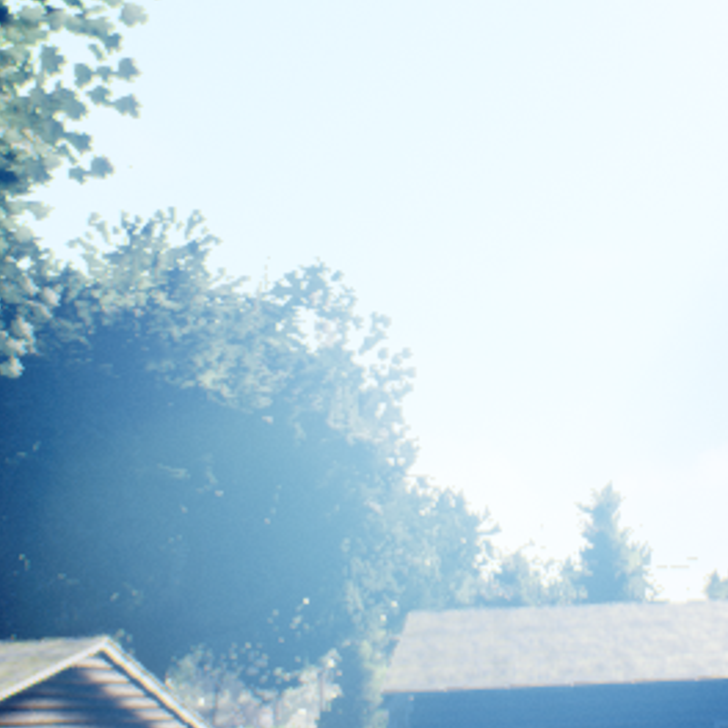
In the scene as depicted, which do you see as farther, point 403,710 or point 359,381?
point 403,710

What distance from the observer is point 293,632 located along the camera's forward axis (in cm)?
4184

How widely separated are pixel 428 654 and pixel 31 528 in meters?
21.8

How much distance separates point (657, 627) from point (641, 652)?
224 cm

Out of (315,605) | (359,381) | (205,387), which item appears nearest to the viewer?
(205,387)

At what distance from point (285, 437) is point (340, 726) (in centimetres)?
4853

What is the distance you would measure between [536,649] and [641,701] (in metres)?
2.95

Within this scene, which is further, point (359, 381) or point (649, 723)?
point (359, 381)

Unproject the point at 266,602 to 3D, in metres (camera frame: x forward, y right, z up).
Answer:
(39.98, -3.55, -9.83)

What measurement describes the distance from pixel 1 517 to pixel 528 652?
27183mm

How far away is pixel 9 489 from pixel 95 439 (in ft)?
24.9

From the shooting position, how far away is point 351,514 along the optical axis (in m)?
36.9

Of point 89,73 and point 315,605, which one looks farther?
point 315,605

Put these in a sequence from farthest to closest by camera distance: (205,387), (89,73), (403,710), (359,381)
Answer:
1. (403,710)
2. (359,381)
3. (205,387)
4. (89,73)

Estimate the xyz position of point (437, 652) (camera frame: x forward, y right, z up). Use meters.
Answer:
(23.12, 2.08, -7.19)

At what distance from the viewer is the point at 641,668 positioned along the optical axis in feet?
67.1

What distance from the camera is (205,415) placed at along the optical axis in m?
35.4

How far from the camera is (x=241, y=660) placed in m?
41.7

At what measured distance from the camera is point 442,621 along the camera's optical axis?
85.0 feet

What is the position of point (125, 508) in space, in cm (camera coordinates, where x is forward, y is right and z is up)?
(2981, -680, -425)

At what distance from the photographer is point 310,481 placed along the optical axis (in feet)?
131

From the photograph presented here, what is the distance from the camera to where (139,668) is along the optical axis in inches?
914

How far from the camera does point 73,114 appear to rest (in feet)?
46.9
